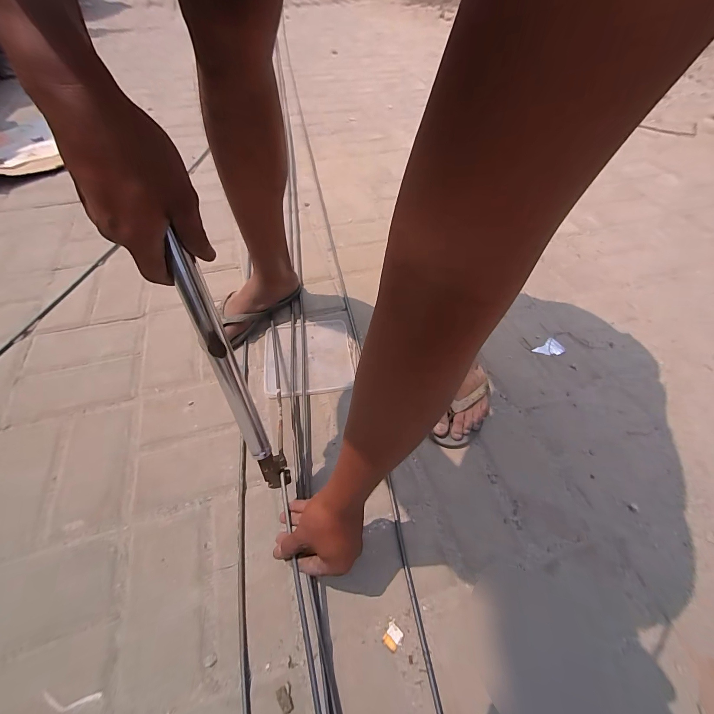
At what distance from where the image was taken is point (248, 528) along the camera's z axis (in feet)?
1.502

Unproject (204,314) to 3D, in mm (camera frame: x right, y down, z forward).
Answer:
(-146, -40, 308)

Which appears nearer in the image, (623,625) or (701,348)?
(623,625)

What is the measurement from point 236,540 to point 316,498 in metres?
0.196

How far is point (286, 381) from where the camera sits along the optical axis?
60.0 cm

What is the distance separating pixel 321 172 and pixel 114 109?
1.015 meters

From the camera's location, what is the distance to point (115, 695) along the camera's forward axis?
0.366m

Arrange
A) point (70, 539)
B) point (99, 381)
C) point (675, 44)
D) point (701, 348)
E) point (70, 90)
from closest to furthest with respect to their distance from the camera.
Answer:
point (675, 44) < point (70, 90) < point (70, 539) < point (99, 381) < point (701, 348)

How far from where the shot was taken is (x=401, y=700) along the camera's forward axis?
1.182 ft

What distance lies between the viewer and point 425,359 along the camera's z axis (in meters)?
0.183

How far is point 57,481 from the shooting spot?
1.631 feet

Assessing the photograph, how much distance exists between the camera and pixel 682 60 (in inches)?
3.98

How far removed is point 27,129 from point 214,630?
1821 mm

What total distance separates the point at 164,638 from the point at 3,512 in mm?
305

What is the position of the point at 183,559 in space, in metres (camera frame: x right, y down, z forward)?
(-0.234, 0.273, 0.437)

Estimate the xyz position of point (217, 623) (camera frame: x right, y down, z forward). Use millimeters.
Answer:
(-172, 328, 398)

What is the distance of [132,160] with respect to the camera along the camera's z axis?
8.56 inches

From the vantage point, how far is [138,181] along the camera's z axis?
8.77 inches

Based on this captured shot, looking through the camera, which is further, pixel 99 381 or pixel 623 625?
pixel 99 381

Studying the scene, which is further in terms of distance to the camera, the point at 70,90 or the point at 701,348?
the point at 701,348

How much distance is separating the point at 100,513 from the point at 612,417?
2.742 ft

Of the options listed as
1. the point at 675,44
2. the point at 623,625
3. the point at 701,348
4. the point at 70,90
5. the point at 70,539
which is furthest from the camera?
the point at 701,348

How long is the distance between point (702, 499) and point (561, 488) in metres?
0.217
